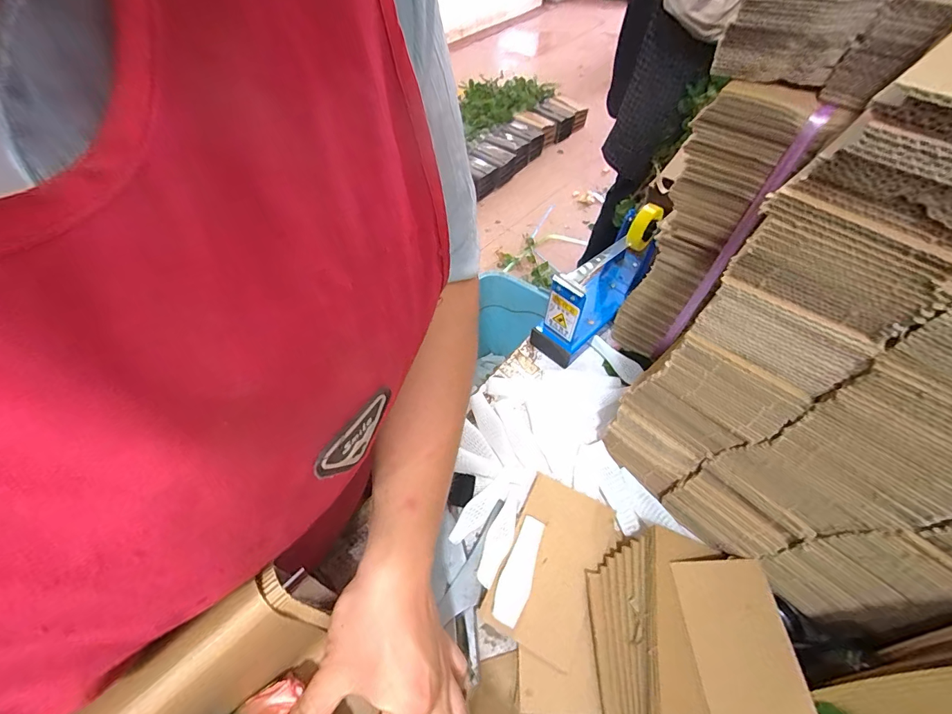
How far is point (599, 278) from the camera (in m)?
0.465
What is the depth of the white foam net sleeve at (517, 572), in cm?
35.1
